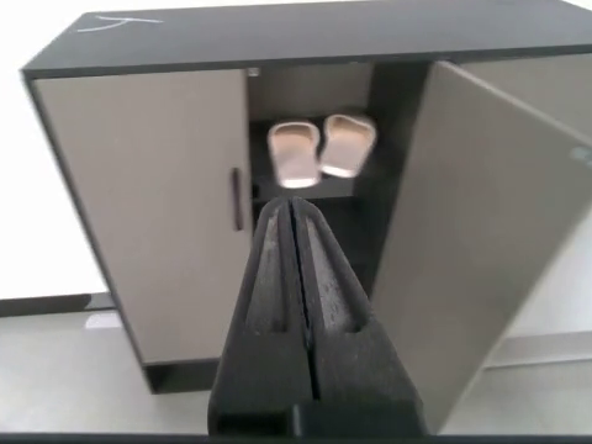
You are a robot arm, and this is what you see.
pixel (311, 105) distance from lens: 74.1 centimetres
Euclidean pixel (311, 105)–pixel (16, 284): 81.7 centimetres
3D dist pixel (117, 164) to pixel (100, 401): 63.2 centimetres
